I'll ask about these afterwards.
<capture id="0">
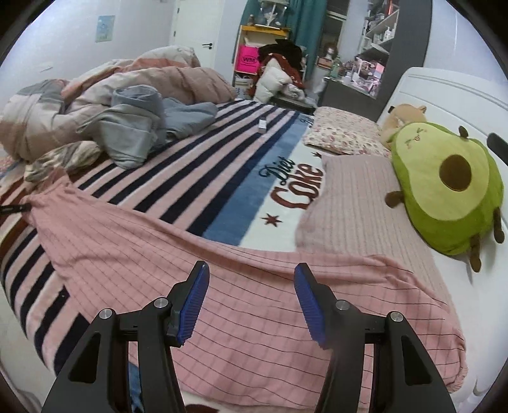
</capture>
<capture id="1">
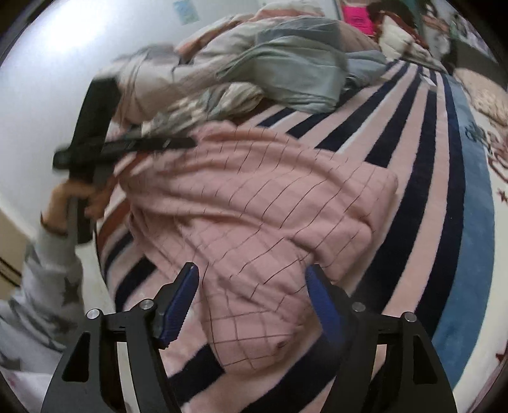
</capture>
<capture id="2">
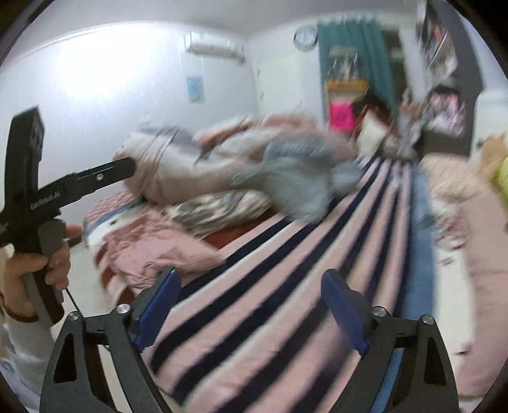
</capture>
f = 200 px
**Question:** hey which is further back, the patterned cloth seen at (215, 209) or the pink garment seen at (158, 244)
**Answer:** the patterned cloth

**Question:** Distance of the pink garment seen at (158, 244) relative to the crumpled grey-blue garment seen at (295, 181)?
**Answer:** 39.1 centimeters

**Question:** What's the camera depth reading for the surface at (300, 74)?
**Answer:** 250.6 centimeters

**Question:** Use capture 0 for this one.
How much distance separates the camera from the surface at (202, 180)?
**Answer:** 45.5 centimeters

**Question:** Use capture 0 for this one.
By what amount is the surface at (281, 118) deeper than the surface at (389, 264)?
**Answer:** 68.2 centimeters

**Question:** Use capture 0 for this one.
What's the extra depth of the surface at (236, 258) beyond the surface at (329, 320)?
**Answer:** 21.3 centimeters

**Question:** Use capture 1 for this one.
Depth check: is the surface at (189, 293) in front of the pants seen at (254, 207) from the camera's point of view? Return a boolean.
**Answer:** true

